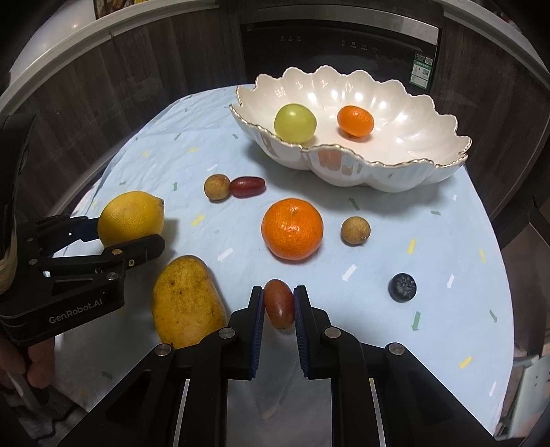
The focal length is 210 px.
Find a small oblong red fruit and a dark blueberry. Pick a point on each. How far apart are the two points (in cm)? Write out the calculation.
Small oblong red fruit: at (279, 305), depth ~ 10.7 cm
Dark blueberry: at (403, 287), depth ~ 12.9 cm
Difference across the image ~ 8.8 cm
Depth difference = 12.9 - 10.7 = 2.2 cm
Straight-line distance = sqrt(difference across the image**2 + depth difference**2) = sqrt(8.8**2 + 2.2**2) = 9.1 cm
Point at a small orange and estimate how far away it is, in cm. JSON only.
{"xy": [354, 121], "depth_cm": 21.1}
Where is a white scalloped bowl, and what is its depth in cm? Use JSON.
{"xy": [343, 169], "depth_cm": 13.9}
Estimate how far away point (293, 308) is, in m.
0.108
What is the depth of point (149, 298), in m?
0.145
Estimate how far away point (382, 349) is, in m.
0.065
